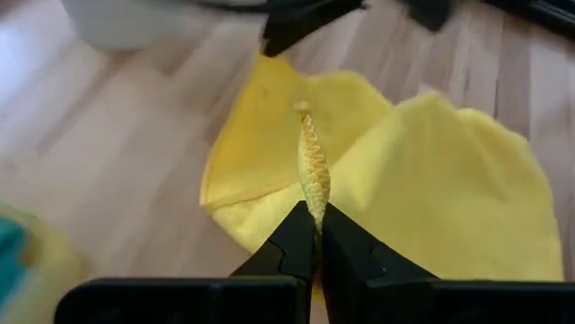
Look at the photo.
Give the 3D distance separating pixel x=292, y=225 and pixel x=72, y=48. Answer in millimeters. 304
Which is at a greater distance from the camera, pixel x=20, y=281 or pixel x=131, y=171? pixel x=131, y=171
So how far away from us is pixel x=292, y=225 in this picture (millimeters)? 83
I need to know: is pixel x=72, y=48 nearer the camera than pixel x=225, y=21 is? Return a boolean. true
